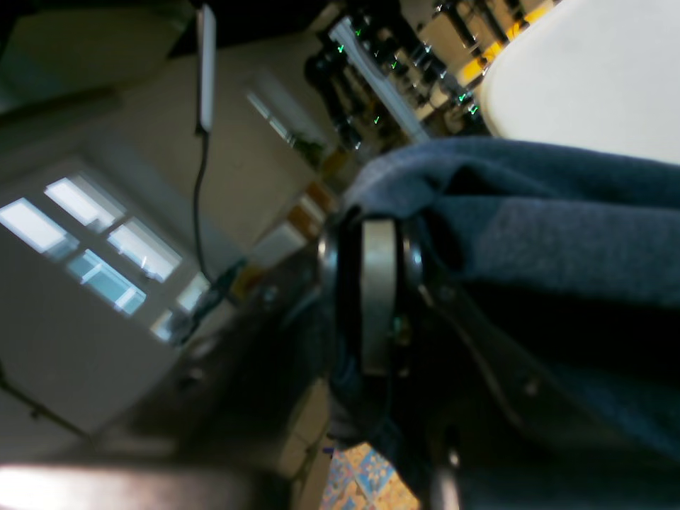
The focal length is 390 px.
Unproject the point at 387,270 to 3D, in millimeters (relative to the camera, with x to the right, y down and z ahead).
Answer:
(12, 4, 93)

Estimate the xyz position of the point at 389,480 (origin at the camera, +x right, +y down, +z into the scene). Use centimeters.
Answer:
(8.9, 40.1, 67.2)

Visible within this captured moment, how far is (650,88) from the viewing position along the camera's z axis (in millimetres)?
406

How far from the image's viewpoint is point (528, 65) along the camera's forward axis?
419 mm

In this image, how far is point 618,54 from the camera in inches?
15.66

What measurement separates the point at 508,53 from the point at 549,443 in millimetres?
475

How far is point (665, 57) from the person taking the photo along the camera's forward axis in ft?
1.28

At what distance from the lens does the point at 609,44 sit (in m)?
0.40

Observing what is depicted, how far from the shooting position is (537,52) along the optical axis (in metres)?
0.41

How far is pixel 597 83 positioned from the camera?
414 mm

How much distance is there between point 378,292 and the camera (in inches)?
3.67

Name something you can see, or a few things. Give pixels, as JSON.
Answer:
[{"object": "t-shirt", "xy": [615, 234]}]
